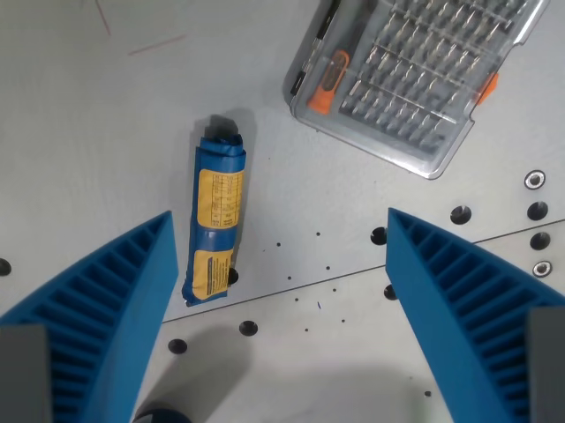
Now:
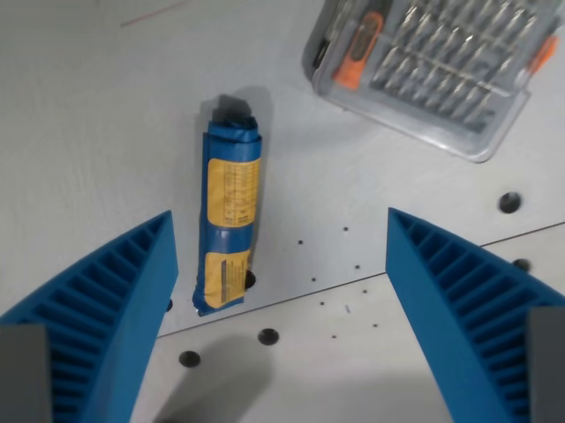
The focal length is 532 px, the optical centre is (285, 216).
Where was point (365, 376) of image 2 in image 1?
[335, 367]
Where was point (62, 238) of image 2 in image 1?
[68, 234]
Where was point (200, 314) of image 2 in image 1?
[188, 304]
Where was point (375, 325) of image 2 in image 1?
[343, 321]
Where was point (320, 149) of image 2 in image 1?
[297, 163]
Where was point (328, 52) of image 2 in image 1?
[304, 82]
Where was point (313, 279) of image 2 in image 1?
[289, 278]
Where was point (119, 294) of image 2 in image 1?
on the gripper
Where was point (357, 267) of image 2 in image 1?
[327, 268]
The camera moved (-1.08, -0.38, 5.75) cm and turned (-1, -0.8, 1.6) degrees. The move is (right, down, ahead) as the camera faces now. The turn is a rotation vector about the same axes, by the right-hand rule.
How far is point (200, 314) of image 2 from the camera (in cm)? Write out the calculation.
Same point in image 1: (188, 304)
Lens distortion: small
Corrected for the turn = (188, 304) rotated by (1, 0.8, -1.6) degrees = (198, 297)
Parallax in y = 297 - 314 = -17 px
Pixels from centre = 297 - 216 = 81 px
Depth = (focal length * move down - pixels from centre * move ahead) / parallax = (532 * (-0.38) - 81 * 5.75) / (-17) = (-202.16 - 465.75) / (-17) = -667.91 / (-17) = 39.3 cm
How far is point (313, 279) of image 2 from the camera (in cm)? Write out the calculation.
Same point in image 1: (289, 278)
Lens distortion: small
Corrected for the turn = (289, 278) rotated by (1, 0.8, -1.6) degrees = (298, 268)
Parallax in x = 298 - 313 = -15 px
Pixels from centre = 298 - 285 = 13 px
Depth = (focal length * move right - pixels from centre * move ahead) / parallax = (532 * (-1.08) - 13 * 5.75) / (-15) = (-574.56 - 74.75) / (-15) = -649.31 / (-15) = 43.3 cm
